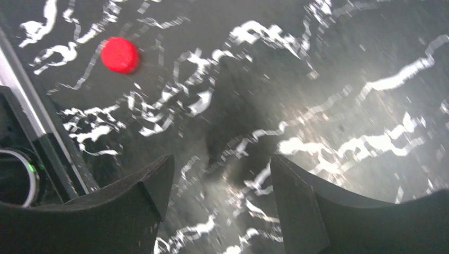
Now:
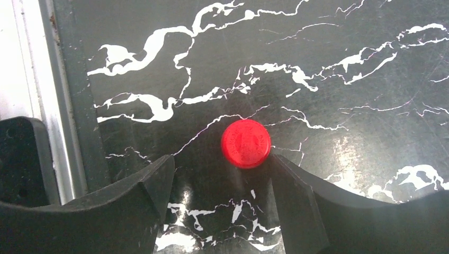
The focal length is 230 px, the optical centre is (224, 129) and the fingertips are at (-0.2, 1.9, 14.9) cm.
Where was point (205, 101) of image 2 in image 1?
[92, 37]
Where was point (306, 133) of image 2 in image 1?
[159, 31]
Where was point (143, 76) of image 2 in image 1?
[51, 35]
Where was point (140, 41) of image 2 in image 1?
[40, 12]
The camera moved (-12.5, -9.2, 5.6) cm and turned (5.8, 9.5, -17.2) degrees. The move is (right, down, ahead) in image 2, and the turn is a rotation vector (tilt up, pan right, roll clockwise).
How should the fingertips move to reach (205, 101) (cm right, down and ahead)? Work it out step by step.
In image 1: (92, 37)
Lens distortion: small
Corrected for the turn = (92, 37) rotated by (-5.8, -9.5, 17.2) degrees = (77, 13)
Disparity in x = 77 - 205 = -128 px
Pixels from centre = 77 - 224 = -147 px
Depth = (focal length · move right - pixels from centre · move ahead) / disparity = (230 · (-12.5) - (-147) · 5.6) / (-128) = (-2875 - (-823.2)) / (-128) = -2051.8 / (-128) = 16.0 cm
Right of the camera = (x - centre x) · depth / focal length = (205 - 224) · 16.0 / 230 = -1.3 cm
Down from the camera = (y - centre y) · depth / focal length = (101 - 129) · 16.0 / 230 = -1.9 cm
Offset = (right, down, depth) - fingertips = (-1.3, -1.9, 16.0) - (-0.2, 1.9, 14.9) = (-1.1, -3.8, 1.1) cm
Between the fingers? no
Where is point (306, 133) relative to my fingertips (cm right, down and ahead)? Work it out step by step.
In image 1: (159, 31)
Lens distortion: small
Corrected for the turn = (159, 31) rotated by (-5.8, -9.5, 17.2) degrees = (149, 33)
Disparity in x = 149 - 306 = -157 px
Pixels from centre = 149 - 224 = -75 px
Depth = (focal length · move right - pixels from centre · move ahead) / disparity = (230 · (-12.5) - (-75) · 5.6) / (-157) = (-2875 - (-420)) / (-157) = -2455 / (-157) = 15.6 cm
Right of the camera = (x - centre x) · depth / focal length = (306 - 224) · 15.6 / 230 = 5.6 cm
Down from the camera = (y - centre y) · depth / focal length = (133 - 129) · 15.6 / 230 = 0.3 cm
Offset = (right, down, depth) - fingertips = (5.6, 0.3, 15.6) - (-0.2, 1.9, 14.9) = (5.8, -1.6, 0.7) cm
Between the fingers? no
